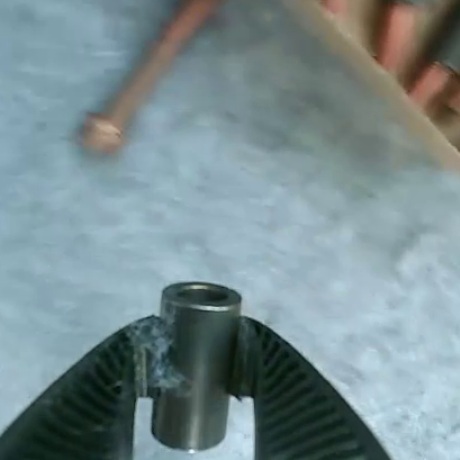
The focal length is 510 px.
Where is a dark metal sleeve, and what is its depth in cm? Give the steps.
Location: (199, 312)
Edges: (168, 364), (232, 369)
Span in pixels = √((232 - 168)² + (369 - 364)²) = 64 px
True span ≈ 1.5 cm
Depth = focal length · true span / span in pixels = 510 · 1.5 / 64 = 12.0 cm
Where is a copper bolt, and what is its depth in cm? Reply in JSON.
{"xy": [104, 129], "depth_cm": 19.2}
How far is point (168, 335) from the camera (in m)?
0.11
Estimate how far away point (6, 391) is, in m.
0.24
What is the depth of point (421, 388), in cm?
24.3
